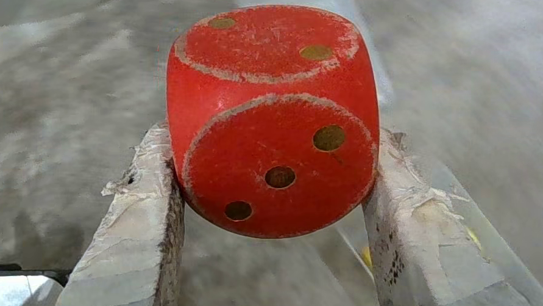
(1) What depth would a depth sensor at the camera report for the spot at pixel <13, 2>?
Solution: 70.8 cm
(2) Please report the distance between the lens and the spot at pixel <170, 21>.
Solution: 69.8 cm
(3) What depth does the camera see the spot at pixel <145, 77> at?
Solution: 67.6 cm
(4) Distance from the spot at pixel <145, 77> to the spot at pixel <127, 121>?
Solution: 8.6 cm
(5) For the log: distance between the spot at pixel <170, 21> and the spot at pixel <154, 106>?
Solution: 16.4 cm
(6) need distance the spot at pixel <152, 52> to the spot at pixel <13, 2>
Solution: 30.4 cm
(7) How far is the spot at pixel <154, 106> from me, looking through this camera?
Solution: 66.3 cm
